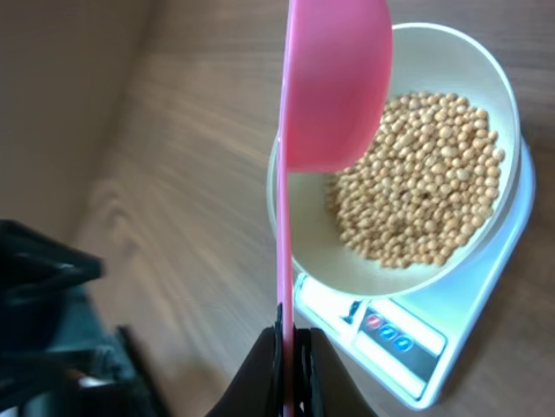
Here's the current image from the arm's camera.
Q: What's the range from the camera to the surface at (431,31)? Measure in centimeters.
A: I'd estimate 20.5 cm.
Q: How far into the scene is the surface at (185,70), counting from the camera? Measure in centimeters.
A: Around 65.1 cm.
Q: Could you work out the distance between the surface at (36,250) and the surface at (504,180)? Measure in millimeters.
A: They're about 319 mm apart.
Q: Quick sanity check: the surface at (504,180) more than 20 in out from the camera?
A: No
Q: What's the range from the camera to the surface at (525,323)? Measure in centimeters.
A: Looks like 23.4 cm.
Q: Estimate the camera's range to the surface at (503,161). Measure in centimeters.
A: 21.9 cm, roughly.
